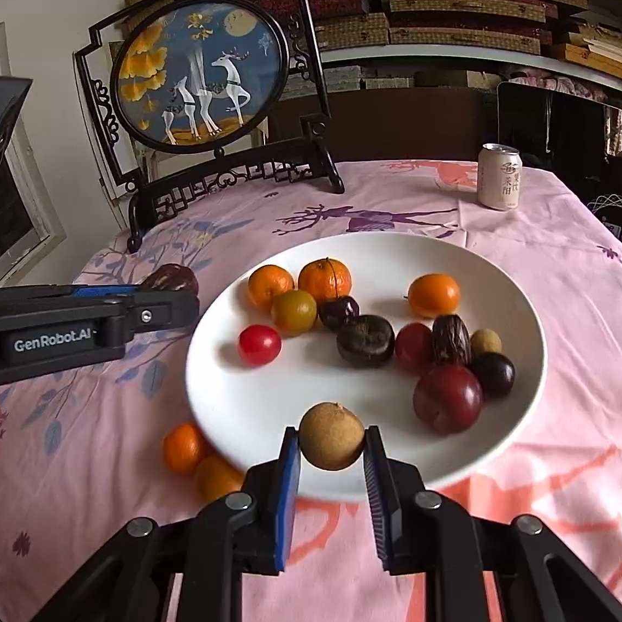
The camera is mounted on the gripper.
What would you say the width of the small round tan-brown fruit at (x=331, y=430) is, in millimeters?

It measures about 23 mm.

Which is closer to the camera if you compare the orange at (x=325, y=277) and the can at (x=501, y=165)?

The orange, I think.

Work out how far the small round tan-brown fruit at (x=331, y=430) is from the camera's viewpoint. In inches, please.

Depth: 4.4 in.

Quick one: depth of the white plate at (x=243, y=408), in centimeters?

Close to 22.2 cm.

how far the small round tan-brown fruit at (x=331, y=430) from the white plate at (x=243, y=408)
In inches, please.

That's roughly 5.0 in.

